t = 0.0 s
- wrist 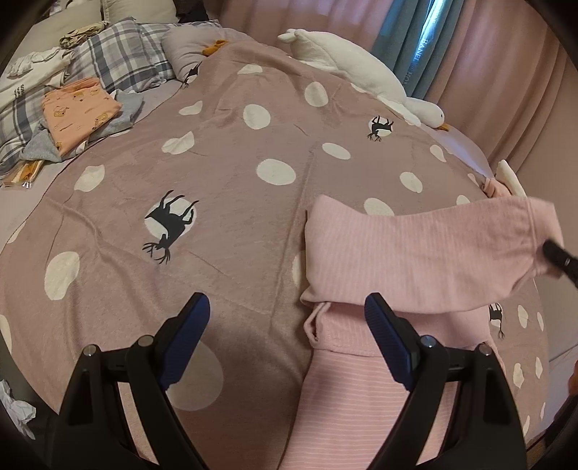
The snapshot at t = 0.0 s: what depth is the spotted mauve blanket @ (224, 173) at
32.9 cm

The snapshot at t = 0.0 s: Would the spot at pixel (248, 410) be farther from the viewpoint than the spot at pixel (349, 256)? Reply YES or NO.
NO

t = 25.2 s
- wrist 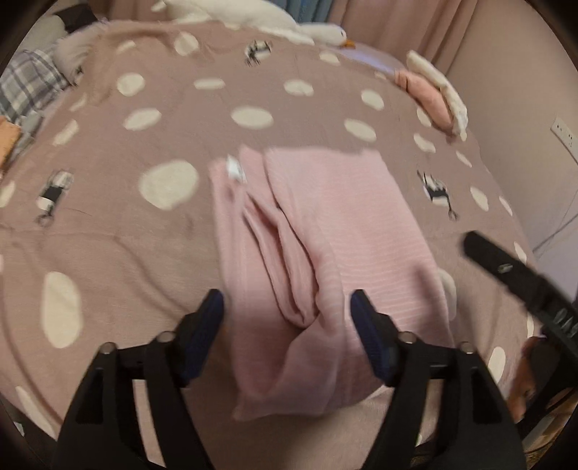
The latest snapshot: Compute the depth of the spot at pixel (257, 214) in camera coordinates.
18.4 cm

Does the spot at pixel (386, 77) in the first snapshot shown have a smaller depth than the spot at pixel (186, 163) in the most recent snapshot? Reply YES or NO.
NO

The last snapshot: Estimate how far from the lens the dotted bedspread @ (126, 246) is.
15.9 cm

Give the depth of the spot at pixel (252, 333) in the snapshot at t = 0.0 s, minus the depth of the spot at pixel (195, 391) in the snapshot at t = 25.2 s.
7.8 cm

